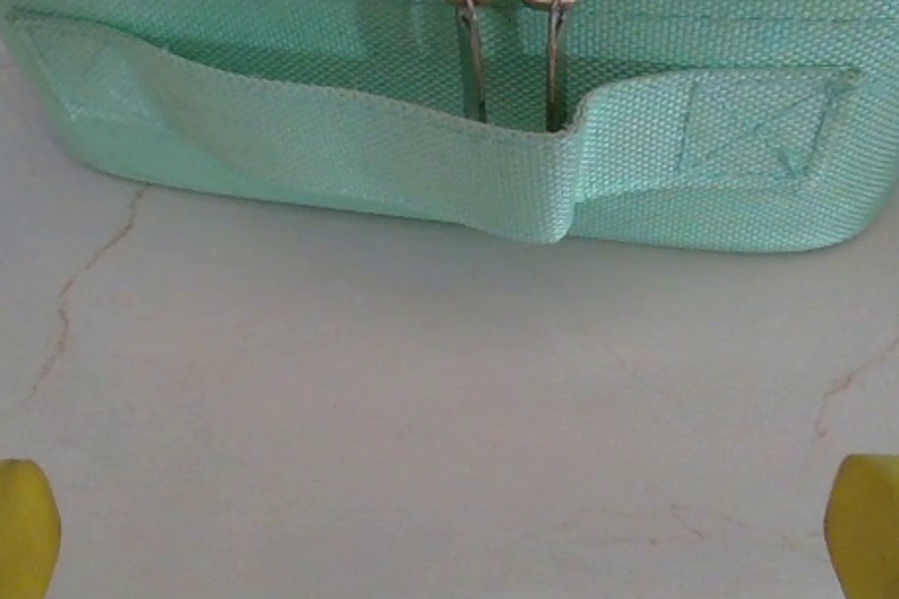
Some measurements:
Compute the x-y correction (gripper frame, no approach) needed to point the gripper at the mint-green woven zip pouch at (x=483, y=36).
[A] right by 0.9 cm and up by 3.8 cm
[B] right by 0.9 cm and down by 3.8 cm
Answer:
A
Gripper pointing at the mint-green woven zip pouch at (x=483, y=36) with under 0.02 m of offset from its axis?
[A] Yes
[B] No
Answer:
B
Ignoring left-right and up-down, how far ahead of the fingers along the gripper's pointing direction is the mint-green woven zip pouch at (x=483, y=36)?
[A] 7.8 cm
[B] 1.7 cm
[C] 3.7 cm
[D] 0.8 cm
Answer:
A
